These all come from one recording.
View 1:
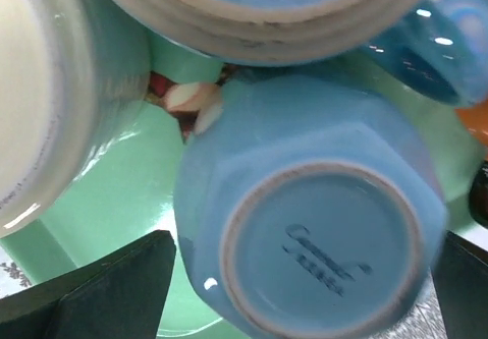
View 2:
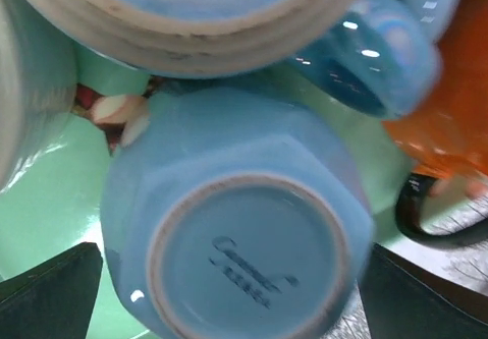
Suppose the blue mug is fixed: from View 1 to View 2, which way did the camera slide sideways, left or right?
right
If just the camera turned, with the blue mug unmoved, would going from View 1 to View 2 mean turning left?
no
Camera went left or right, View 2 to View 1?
left
